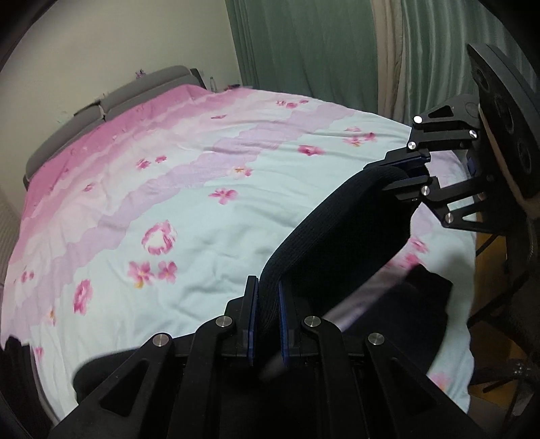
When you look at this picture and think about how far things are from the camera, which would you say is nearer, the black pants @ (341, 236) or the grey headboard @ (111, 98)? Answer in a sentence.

The black pants are the nearer one.

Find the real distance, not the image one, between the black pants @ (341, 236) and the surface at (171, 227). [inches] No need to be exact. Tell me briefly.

Close to 11 inches.

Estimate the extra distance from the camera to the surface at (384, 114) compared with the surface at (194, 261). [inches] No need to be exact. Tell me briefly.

Something like 34 inches.

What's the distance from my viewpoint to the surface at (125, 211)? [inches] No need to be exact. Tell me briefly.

About 15 inches from the camera.

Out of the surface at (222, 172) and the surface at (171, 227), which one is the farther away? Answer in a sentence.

I'd go with the surface at (222, 172).

